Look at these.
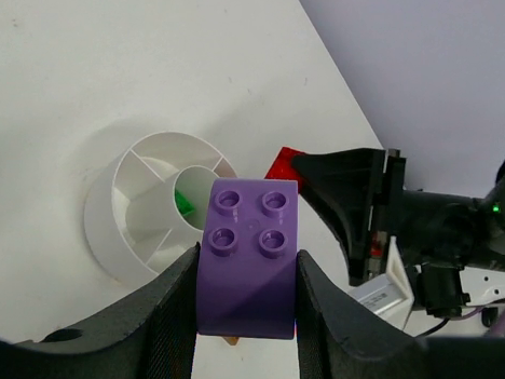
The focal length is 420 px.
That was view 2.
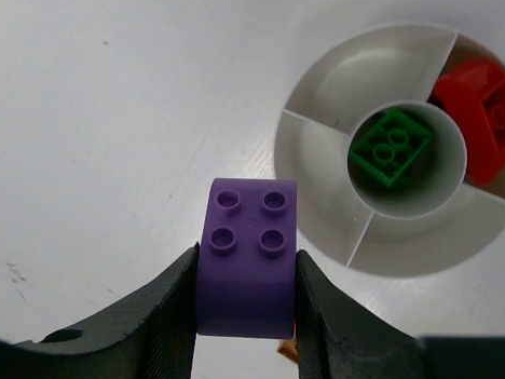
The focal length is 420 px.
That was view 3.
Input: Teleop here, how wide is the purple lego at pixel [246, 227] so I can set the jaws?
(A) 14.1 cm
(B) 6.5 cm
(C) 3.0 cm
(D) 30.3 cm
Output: (C) 3.0 cm
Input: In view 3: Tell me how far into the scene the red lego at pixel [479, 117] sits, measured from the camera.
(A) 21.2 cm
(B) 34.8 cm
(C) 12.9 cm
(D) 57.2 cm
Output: (A) 21.2 cm
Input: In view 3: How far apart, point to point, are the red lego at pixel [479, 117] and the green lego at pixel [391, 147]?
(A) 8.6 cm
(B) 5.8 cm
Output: (B) 5.8 cm
